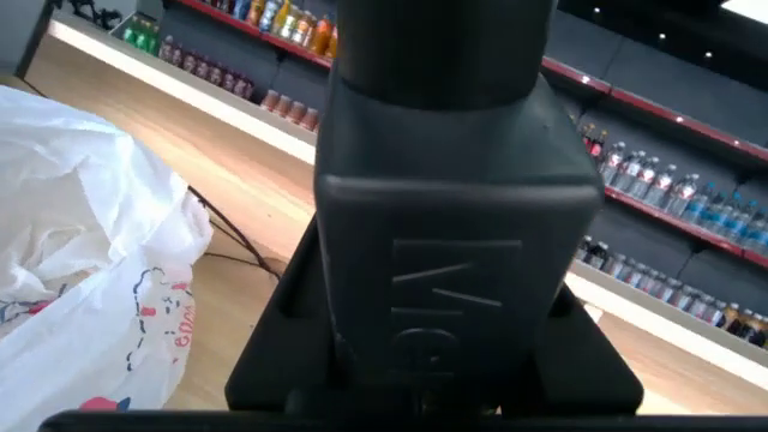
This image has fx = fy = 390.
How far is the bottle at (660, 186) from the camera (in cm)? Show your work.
Physical span ≈ 19.9 cm
Edges: (650, 204), (673, 165)
Span in the image = sqrt((673 - 650)^2 + (204 - 165)^2) = 45 px
Distance from the camera = focal length * physical span / span in the image = 390 * 19.9 / 45 = 172.5 cm
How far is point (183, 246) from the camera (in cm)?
30.1
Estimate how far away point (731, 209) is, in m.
1.571
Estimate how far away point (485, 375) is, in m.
0.075
